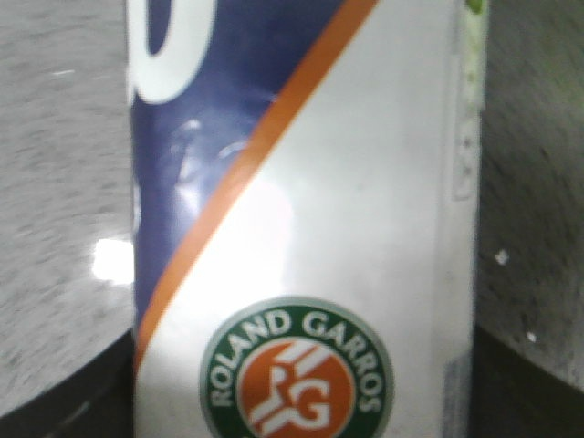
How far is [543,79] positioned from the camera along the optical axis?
0.161 metres

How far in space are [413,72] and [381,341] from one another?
43 mm

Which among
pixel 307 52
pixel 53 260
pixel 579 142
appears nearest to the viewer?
pixel 307 52

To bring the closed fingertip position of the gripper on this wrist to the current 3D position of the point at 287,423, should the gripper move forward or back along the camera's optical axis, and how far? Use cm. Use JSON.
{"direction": "back", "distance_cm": 4.4}

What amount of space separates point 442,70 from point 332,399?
0.177ft

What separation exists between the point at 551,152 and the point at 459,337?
113 mm

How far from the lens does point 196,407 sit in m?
0.074

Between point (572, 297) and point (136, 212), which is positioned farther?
point (572, 297)

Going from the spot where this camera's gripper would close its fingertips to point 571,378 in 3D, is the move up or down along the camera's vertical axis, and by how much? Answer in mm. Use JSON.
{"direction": "down", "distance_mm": 32}

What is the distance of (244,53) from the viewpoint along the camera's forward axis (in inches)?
2.62

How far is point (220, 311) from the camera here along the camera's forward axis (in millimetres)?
71

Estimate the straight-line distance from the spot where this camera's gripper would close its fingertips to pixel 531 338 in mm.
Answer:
105

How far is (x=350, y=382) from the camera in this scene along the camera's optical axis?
0.073 metres

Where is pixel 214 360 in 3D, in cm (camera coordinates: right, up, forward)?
(-1.2, -2.4, 7.2)

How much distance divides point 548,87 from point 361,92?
0.416 ft

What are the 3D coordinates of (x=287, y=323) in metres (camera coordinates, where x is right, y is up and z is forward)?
(0.000, -0.018, 0.071)

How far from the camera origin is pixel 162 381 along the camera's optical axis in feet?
0.246

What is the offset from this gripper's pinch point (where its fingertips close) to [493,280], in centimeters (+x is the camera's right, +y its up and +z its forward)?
(7.3, 0.5, 5.3)

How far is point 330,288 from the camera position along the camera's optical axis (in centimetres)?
7.1

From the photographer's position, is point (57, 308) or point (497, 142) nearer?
point (497, 142)

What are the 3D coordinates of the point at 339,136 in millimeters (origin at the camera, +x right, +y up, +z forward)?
(8, 11, 68)

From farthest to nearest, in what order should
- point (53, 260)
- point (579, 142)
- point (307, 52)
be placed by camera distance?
point (53, 260), point (579, 142), point (307, 52)

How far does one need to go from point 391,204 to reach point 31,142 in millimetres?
162

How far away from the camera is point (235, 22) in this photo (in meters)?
0.066

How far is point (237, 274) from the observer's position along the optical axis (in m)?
0.071

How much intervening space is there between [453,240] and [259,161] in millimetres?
35

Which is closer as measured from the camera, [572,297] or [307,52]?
[307,52]
